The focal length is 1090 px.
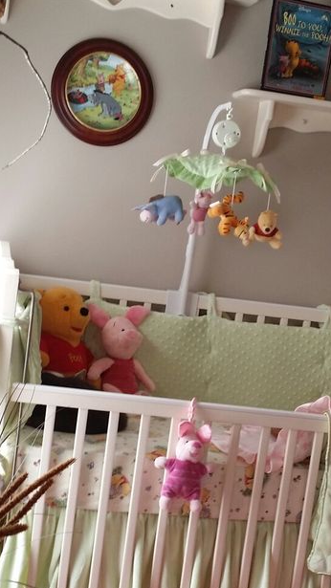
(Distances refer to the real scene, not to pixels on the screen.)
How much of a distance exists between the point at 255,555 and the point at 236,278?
1085 millimetres

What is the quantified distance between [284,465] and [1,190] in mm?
1248

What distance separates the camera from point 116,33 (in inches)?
123

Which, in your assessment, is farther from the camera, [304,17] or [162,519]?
[304,17]

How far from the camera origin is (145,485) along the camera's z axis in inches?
89.9

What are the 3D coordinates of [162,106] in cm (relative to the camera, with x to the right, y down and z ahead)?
(-1, -53, 315)

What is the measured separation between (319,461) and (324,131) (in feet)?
4.11

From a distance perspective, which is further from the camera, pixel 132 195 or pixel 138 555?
pixel 132 195

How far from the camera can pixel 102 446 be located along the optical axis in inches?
95.9

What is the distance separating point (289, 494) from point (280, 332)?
84cm

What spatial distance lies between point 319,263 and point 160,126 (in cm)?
62

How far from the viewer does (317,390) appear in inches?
123

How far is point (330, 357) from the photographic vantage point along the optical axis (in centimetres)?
312

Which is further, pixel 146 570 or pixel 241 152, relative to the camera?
pixel 241 152

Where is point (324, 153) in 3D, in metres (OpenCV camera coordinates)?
(0.47, -0.41, 3.24)

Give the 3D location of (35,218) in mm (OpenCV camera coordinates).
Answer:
(-363, -210, 3107)

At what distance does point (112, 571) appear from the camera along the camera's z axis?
2.30 metres

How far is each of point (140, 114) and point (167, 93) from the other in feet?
0.33

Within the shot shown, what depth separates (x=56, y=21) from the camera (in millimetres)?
3075

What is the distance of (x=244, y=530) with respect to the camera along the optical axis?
2336 millimetres

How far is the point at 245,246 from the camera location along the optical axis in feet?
10.4
